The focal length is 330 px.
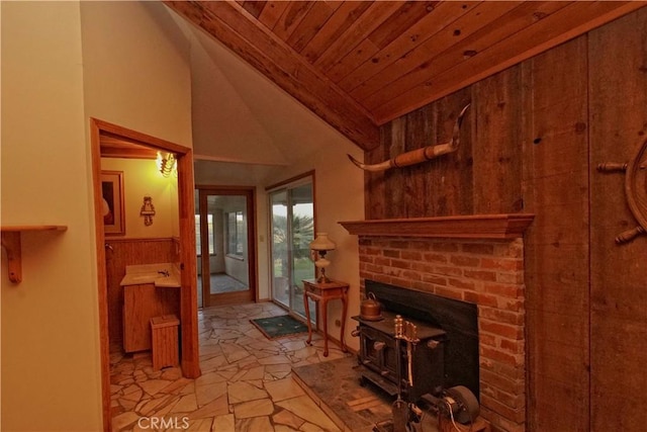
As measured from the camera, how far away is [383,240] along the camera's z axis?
9.50ft

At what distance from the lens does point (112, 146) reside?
3.80m

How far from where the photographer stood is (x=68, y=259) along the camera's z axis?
2.05 metres

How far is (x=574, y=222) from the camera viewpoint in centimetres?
162

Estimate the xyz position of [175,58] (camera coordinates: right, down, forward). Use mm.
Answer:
(-1317, -1402, 2898)

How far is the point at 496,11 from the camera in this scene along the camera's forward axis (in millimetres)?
1622

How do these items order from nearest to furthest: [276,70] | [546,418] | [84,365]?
1. [546,418]
2. [84,365]
3. [276,70]

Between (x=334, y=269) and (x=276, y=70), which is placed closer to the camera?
(x=276, y=70)

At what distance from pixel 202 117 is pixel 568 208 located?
3747mm

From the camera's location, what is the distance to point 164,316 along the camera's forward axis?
11.6ft

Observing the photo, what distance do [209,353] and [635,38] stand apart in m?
4.08

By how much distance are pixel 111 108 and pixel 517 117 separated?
2.62 metres

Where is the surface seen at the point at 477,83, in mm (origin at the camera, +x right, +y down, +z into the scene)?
(966, -830, 2043)

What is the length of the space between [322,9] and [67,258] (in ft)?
7.31

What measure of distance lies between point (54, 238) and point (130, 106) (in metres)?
1.07

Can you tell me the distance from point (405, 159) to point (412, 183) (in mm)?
226

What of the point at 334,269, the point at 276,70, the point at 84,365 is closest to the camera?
the point at 84,365

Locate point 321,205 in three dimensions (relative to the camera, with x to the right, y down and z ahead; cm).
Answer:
(-2, -13, 404)

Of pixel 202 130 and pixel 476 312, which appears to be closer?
pixel 476 312

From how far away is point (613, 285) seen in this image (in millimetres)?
1503

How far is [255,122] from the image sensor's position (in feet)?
14.1

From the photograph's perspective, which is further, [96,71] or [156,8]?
[156,8]

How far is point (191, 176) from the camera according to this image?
302cm
